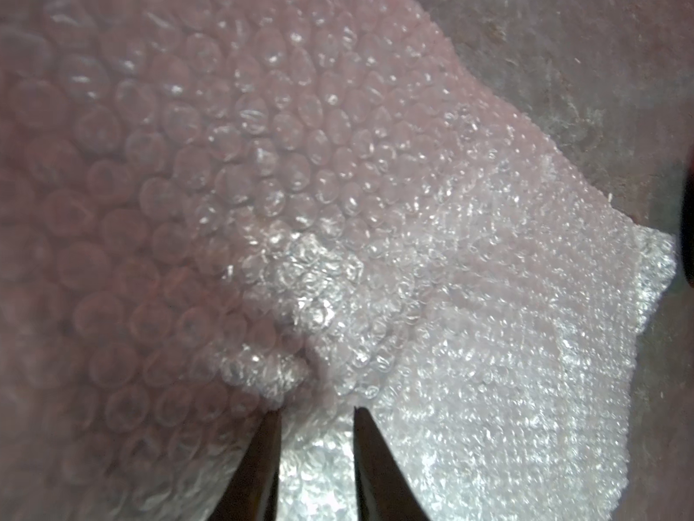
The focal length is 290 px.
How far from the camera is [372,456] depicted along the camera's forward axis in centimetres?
7.4

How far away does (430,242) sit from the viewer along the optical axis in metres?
0.132

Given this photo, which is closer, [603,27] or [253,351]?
[253,351]

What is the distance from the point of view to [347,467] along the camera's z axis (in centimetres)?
11.1

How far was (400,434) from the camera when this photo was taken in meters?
0.129

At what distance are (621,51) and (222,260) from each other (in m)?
0.318

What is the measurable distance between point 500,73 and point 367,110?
0.302 feet

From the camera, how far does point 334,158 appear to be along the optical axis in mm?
101

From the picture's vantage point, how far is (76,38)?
0.062 m

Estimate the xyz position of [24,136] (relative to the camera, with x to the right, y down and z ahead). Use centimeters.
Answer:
(-7.1, -2.6, 5.7)

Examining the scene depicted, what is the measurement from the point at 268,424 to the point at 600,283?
0.845 feet

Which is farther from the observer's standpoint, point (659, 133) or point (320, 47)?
point (659, 133)

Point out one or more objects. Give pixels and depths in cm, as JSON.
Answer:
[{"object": "bubble wrap", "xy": [467, 292], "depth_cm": 14.7}]

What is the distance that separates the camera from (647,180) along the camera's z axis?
279 millimetres

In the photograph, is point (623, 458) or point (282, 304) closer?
point (282, 304)

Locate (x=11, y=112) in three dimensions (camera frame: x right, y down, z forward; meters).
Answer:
(-0.073, -0.030, 0.055)

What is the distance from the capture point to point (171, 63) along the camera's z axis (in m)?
0.072

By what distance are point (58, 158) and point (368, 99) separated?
9.4 cm
